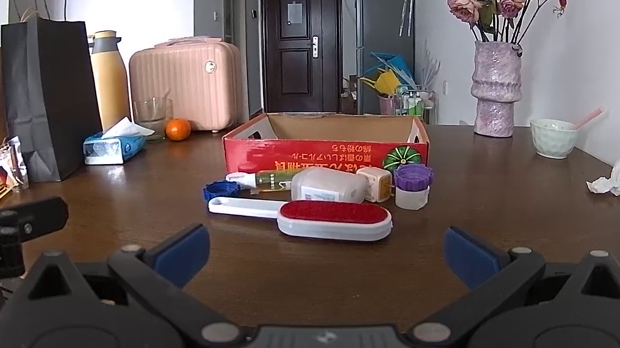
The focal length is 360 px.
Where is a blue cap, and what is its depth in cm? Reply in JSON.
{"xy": [218, 189], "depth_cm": 50.4}
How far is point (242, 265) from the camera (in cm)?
34.3
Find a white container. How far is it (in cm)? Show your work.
Pixel: (317, 182)
Opposite edges: (291, 183), (367, 186)
Apparent span = √((367 − 291)² + (186 − 183)²) = 76 px
Actual span ≈ 10.1 cm
Distance from the camera = focal length × actual span ÷ apparent span = 360 × 10.1 ÷ 76 = 47.8 cm
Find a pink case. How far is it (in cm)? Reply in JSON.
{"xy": [199, 69], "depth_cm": 86.2}
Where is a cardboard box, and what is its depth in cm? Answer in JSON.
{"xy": [349, 143], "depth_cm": 54.4}
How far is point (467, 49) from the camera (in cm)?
171.3
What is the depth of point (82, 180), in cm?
56.5
